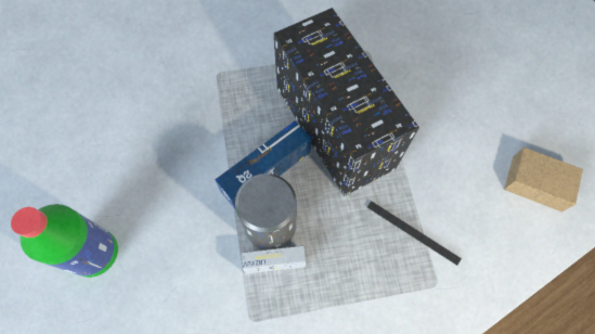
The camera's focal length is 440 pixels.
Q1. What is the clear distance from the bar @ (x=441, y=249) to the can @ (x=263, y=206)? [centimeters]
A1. 10.5

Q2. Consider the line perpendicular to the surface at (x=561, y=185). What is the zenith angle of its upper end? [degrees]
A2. 0

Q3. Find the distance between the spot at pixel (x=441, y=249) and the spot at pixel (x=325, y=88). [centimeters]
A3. 27.6

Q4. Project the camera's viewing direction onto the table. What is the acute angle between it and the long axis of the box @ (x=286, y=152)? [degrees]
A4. 49

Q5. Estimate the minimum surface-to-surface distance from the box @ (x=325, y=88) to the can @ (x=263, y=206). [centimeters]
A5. 7.7

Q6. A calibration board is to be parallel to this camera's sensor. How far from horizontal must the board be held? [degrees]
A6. 23

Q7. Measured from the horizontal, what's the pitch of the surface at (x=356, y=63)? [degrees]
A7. 0

